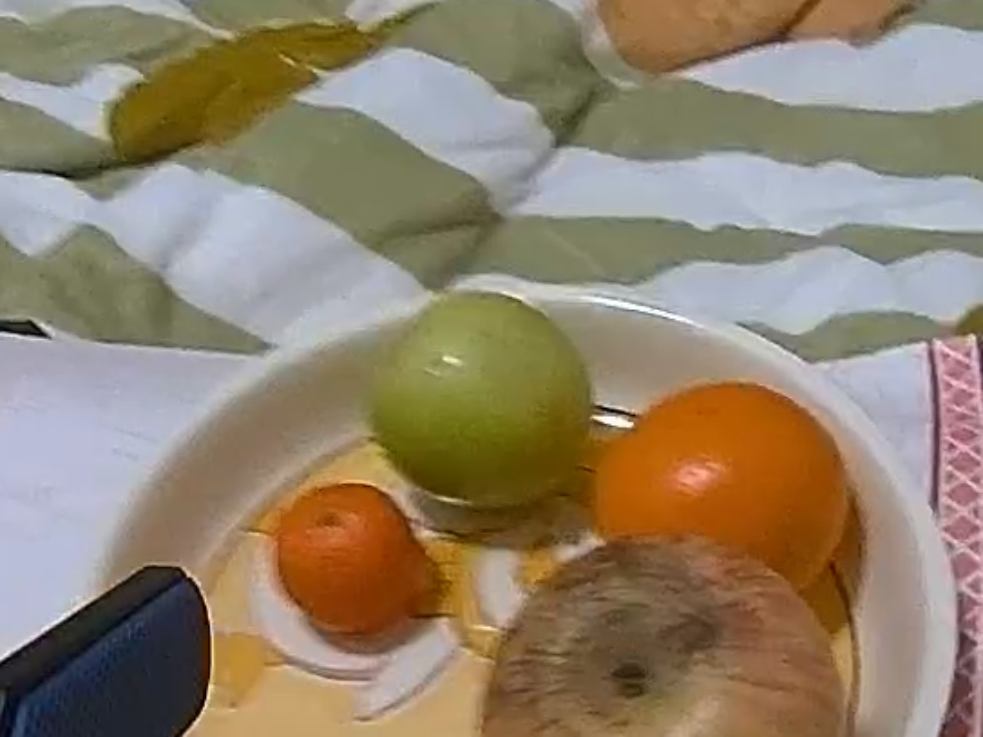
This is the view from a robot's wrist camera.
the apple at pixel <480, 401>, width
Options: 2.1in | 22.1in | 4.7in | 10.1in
2.1in
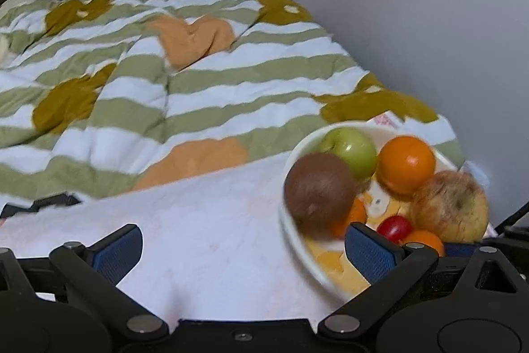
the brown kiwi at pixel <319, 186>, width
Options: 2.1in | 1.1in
2.1in
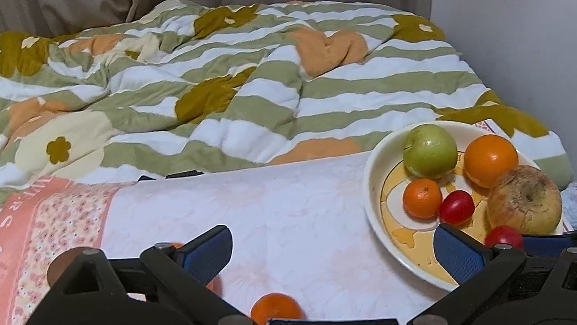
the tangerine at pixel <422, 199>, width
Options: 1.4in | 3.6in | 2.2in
1.4in
